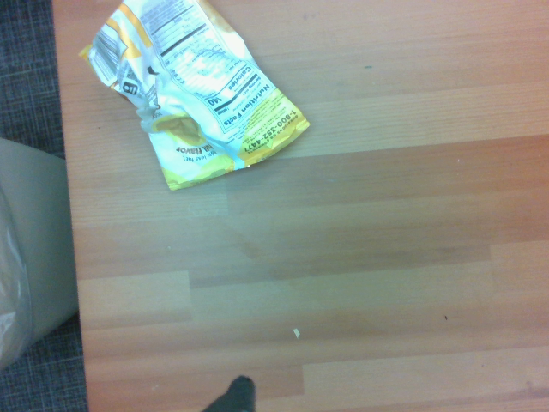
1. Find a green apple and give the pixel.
No green apple in view, so I can't say.
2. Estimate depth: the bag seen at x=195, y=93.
407 mm
